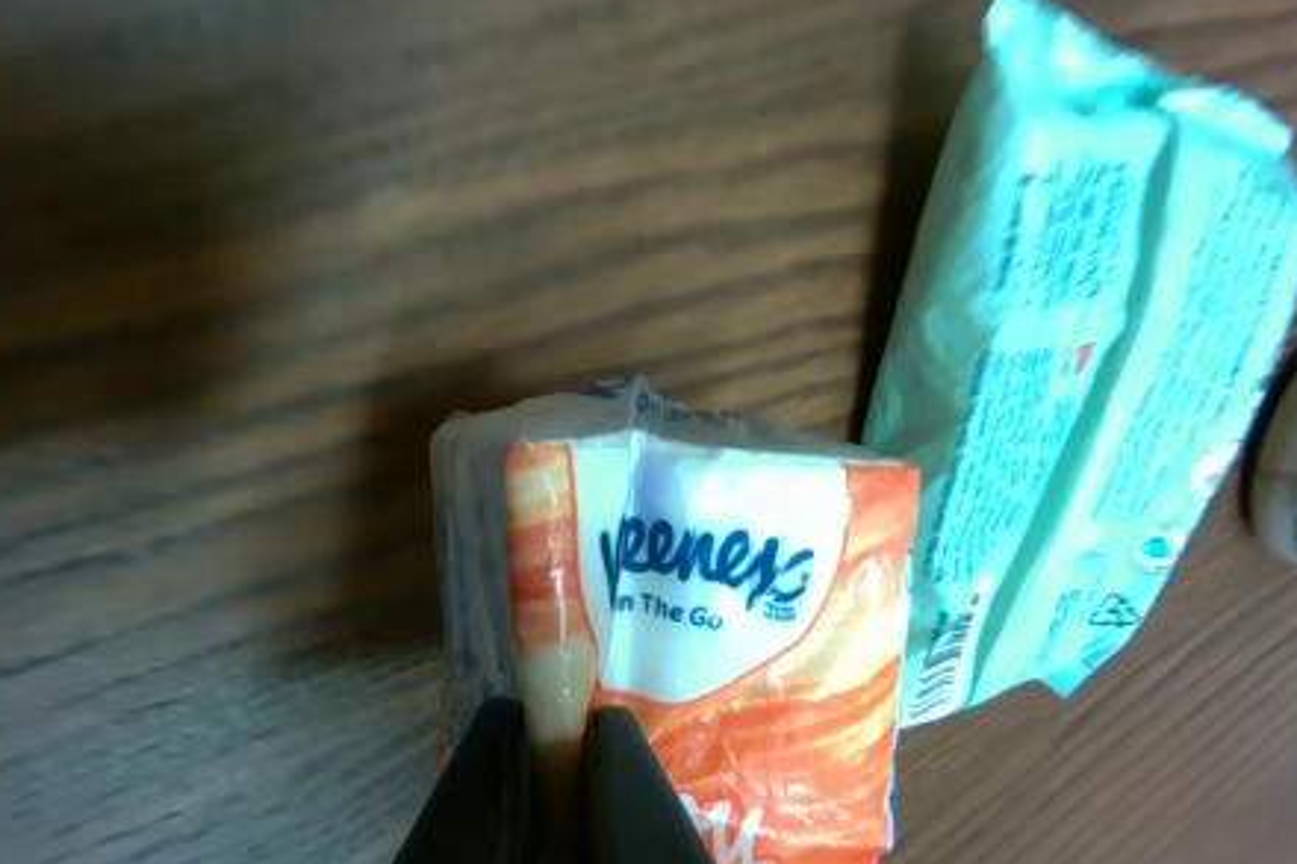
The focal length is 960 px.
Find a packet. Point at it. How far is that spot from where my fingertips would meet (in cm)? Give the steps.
Where the fingertips would meet: pixel (567, 755), depth ≈ 9.5 cm
Packet: pixel (1118, 231), depth ≈ 14.7 cm
Ahead = object depth - fingertip depth = 14.7 - 9.5 = 5.2 cm
Right of the fingertips ≈ 8.5 cm
Down from the fingertips ≈ -6.1 cm
Distance = √(ahead² + right² + down²) = √(5.2² + 8.5² + (-6.1)²) = 11.7 cm
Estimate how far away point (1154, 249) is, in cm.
14.9
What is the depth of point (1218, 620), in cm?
26.6
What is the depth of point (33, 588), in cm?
10.7
